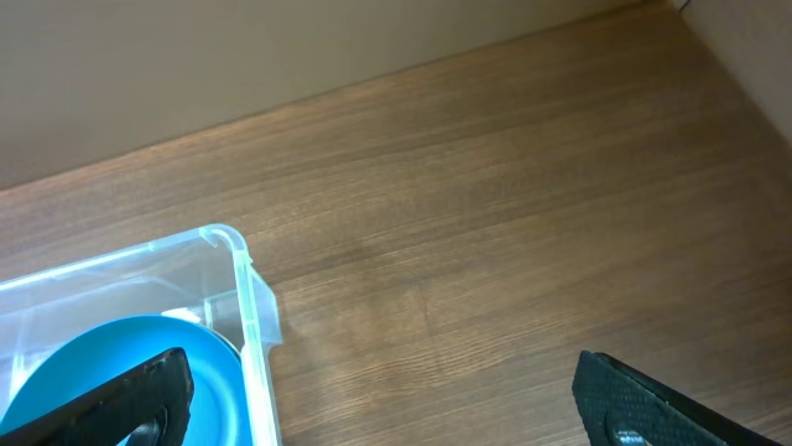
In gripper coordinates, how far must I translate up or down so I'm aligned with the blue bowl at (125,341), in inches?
For the arm to point straight at the blue bowl at (125,341), its up/down shift in the gripper frame is 7.2 in down.

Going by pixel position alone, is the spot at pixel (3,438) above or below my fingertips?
In the image, the spot at pixel (3,438) is below the fingertips.

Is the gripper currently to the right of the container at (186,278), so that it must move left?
Yes.

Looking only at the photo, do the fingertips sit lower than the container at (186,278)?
Yes.

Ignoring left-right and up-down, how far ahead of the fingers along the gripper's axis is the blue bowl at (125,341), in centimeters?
Around 21.5 cm to go.

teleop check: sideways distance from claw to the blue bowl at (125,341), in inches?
Roughly 9.8 in to the left for the blue bowl at (125,341).

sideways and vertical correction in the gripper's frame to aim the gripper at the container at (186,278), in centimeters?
The sideways and vertical offset from the gripper's axis to the container at (186,278) is 19.4 cm to the left and 13.1 cm down.

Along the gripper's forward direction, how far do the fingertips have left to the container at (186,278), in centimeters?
Still 24.4 cm.

